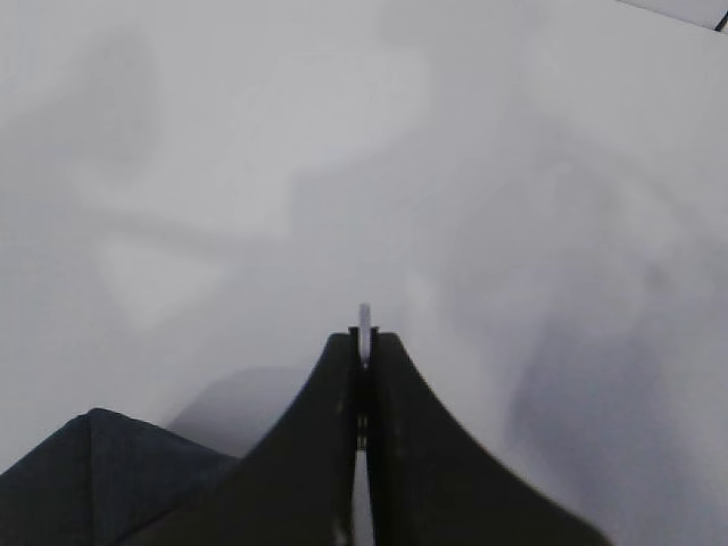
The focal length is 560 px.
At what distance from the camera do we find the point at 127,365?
0.248 m

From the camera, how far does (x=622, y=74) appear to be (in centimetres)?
29.6

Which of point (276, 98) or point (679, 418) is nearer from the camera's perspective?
point (679, 418)

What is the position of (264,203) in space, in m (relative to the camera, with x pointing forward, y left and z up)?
(0.277, 0.051, 0.024)

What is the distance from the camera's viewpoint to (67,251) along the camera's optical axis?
268 mm

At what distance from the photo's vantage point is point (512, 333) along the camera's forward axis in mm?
247

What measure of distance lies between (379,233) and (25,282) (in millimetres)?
167

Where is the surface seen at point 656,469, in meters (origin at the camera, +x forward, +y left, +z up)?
(0.224, -0.116, -0.086)

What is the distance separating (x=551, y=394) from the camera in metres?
0.237

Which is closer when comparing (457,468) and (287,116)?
(457,468)

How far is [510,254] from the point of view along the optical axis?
0.261 m

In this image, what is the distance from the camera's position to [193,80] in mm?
305

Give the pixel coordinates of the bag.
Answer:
(102, 466)

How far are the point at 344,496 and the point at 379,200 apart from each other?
0.217 metres

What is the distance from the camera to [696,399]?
0.767 ft

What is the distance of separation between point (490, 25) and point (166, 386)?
250mm

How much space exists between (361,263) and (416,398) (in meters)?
0.175

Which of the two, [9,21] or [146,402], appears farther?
[9,21]
